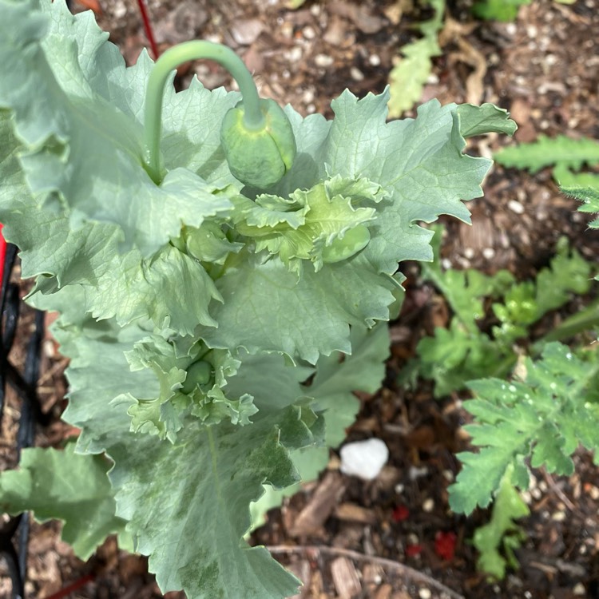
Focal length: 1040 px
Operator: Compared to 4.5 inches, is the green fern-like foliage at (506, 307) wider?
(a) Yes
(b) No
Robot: (b)
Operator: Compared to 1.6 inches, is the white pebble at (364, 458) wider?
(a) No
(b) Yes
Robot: (a)
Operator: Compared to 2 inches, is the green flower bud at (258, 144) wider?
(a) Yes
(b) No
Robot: (b)
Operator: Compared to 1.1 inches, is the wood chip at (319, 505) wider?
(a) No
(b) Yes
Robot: (a)
